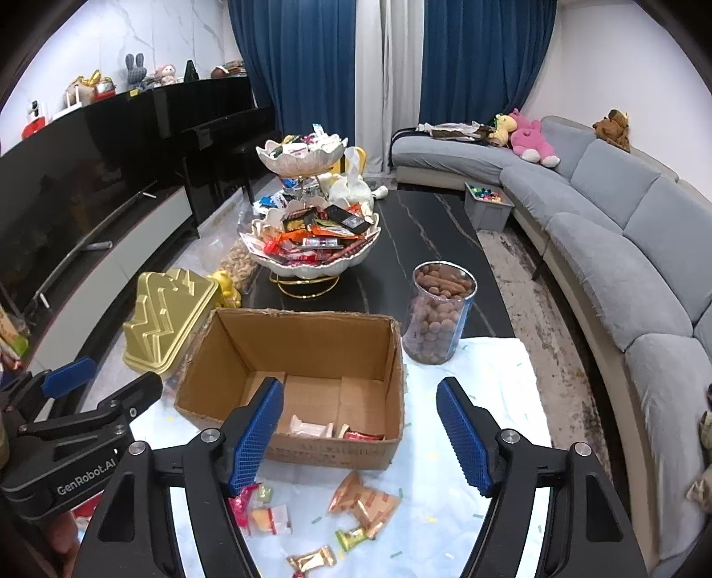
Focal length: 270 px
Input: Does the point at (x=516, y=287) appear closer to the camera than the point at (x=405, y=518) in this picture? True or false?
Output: false
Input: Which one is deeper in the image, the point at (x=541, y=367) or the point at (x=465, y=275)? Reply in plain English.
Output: Of the point at (x=465, y=275) and the point at (x=541, y=367), the more distant from the viewpoint is the point at (x=541, y=367).
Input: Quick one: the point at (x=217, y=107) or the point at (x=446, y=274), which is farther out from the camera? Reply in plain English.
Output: For the point at (x=446, y=274) versus the point at (x=217, y=107), the deeper object is the point at (x=217, y=107).
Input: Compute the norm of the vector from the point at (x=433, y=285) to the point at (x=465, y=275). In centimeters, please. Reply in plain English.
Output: Measured point to point, the point at (x=433, y=285) and the point at (x=465, y=275) are 5.7 centimetres apart.
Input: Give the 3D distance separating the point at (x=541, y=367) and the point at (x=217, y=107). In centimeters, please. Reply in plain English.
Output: As the crow flies, the point at (x=541, y=367) to the point at (x=217, y=107) is 276.3 centimetres.
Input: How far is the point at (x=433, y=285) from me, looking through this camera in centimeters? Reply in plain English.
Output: The camera is separated from the point at (x=433, y=285) by 43.9 centimetres.
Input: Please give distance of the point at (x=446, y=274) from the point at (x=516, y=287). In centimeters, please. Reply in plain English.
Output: The distance from the point at (x=446, y=274) to the point at (x=516, y=287) is 99.8 centimetres.
